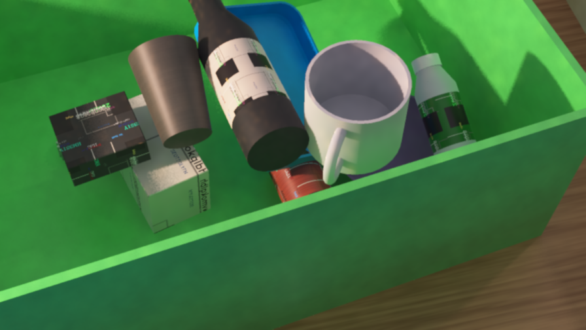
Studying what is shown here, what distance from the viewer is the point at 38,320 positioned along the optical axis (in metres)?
0.690

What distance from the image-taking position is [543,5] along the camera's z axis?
1149 mm

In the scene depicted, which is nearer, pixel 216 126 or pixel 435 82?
pixel 435 82

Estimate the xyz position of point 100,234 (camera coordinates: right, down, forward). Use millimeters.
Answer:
(-199, 72, 928)

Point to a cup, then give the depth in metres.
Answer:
(172, 89), 0.827 metres

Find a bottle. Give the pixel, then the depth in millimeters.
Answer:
[441, 106], 927 millimeters

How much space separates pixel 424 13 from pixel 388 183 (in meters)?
0.383

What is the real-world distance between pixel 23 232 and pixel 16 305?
0.914ft

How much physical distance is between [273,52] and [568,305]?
406mm

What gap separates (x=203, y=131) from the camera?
839mm

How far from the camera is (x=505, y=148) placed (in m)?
0.760

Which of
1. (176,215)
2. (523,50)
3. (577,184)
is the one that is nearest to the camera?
(523,50)

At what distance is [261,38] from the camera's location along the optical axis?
38.55 inches

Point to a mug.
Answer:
[355,95]

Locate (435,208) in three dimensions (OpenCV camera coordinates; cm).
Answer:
(12.7, 3.9, 80.2)

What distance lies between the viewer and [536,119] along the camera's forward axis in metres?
0.881

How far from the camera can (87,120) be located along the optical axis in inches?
34.76

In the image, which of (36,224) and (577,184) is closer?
(36,224)

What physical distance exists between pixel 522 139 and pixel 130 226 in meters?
0.413

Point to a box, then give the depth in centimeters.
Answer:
[99,138], 86.9 centimeters

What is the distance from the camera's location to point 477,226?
87.2 cm
